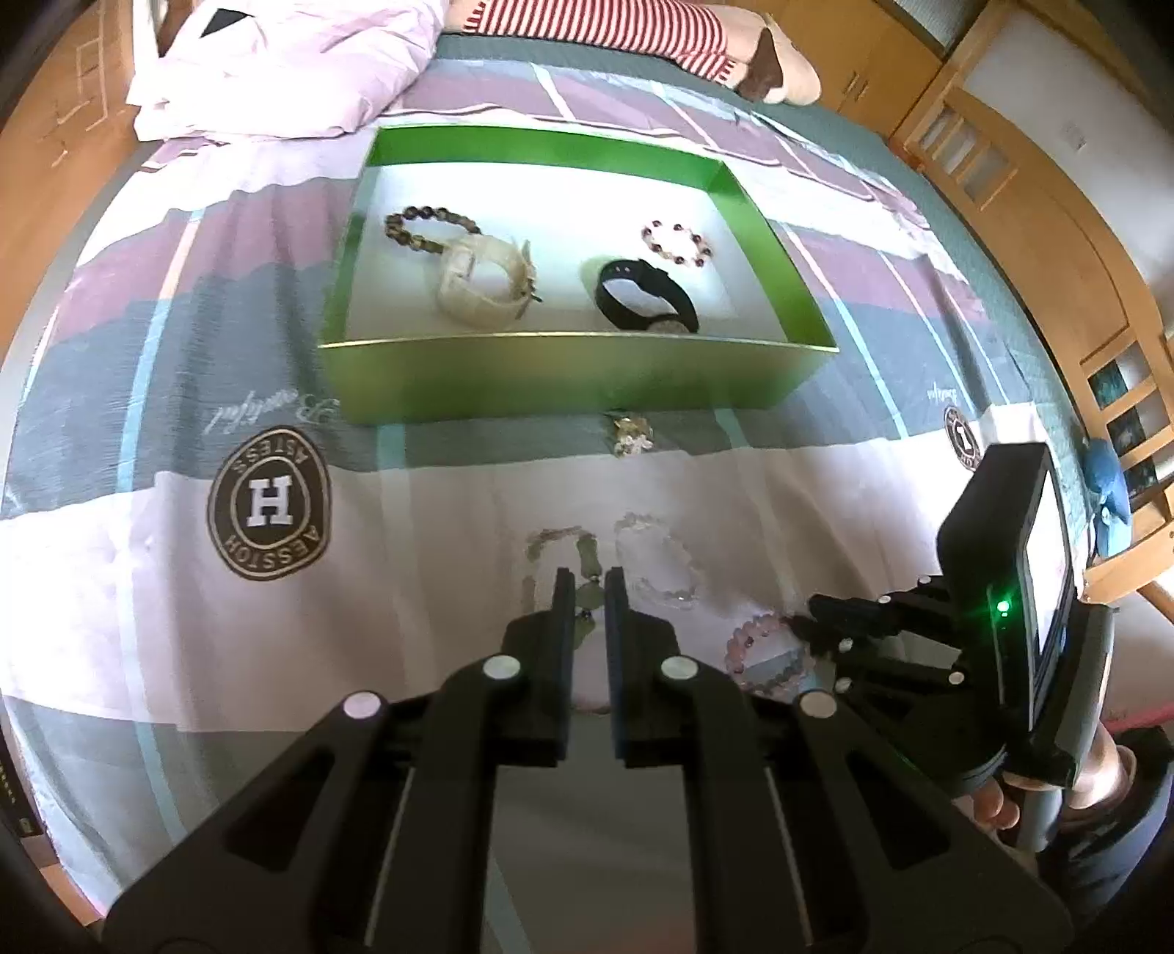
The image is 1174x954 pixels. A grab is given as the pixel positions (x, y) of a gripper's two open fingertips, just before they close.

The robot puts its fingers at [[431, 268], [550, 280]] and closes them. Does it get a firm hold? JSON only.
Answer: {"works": true}

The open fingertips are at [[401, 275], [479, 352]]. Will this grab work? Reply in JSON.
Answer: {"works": false, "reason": "slips"}

